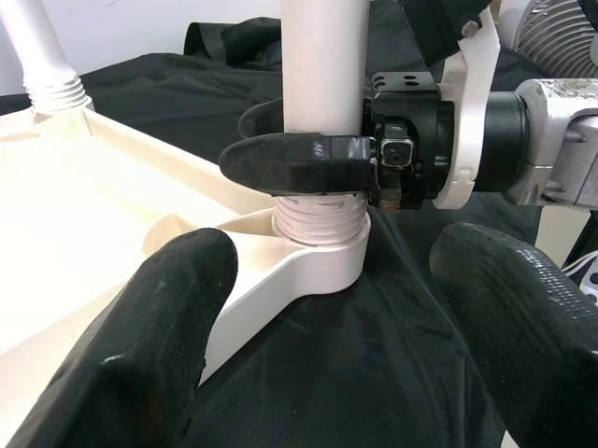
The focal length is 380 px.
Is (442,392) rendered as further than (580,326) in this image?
Yes

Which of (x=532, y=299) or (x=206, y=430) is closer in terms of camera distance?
(x=532, y=299)

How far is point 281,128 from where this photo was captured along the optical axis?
212mm

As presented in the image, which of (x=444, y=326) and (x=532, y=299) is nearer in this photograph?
(x=532, y=299)

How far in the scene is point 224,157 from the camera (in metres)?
0.179

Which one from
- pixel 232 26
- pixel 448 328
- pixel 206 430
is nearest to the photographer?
pixel 206 430

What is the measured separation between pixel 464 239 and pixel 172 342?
66 mm

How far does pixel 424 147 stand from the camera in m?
0.162

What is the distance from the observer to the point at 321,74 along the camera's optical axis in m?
0.163

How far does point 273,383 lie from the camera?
177mm

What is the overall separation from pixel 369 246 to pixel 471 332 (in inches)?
6.61

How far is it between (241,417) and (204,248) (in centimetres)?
11.5

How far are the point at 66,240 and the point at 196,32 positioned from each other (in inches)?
17.54

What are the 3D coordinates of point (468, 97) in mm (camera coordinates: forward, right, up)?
(151, 69, 52)

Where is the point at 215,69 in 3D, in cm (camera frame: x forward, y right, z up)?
(51.9, -12.0, 21.8)

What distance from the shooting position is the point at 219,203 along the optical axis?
10.30 inches

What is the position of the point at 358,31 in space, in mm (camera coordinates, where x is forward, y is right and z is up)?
(158, 25, 83)

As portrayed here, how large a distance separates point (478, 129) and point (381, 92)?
4.5 centimetres

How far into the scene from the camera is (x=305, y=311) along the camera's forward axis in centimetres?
21.0

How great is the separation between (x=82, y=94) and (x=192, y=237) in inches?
12.90

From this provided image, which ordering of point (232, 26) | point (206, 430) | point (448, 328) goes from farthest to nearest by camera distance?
point (232, 26)
point (448, 328)
point (206, 430)

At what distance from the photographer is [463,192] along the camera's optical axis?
170 mm

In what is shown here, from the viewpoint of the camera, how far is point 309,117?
0.173 m
